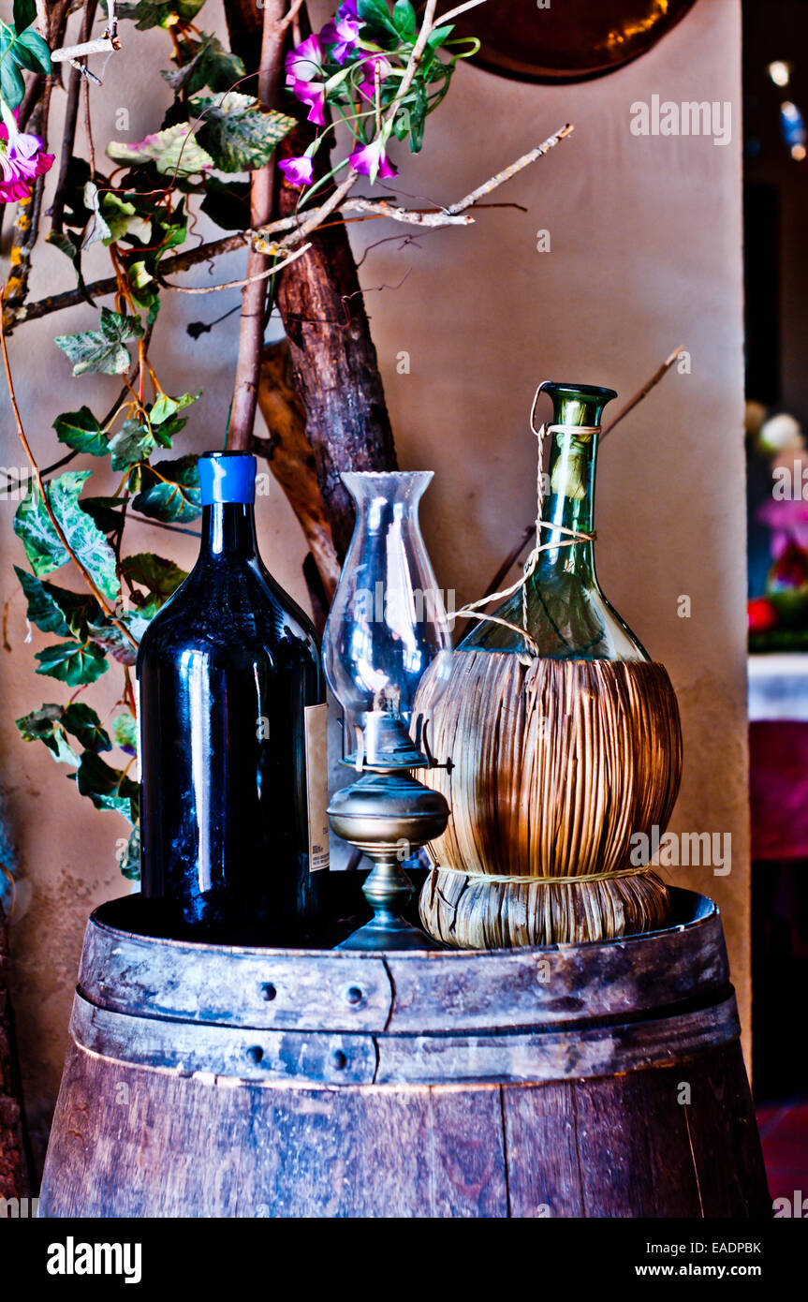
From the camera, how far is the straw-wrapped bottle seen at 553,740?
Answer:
Maybe 155.6cm.
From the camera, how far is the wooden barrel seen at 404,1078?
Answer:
Maybe 138.5cm.
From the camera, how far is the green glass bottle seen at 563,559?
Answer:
Maybe 166.7cm.
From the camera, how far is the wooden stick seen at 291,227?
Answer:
Maybe 186.3cm.
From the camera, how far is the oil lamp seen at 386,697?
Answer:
Maybe 165.6cm.
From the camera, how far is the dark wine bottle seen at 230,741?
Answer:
Maybe 163.0cm.
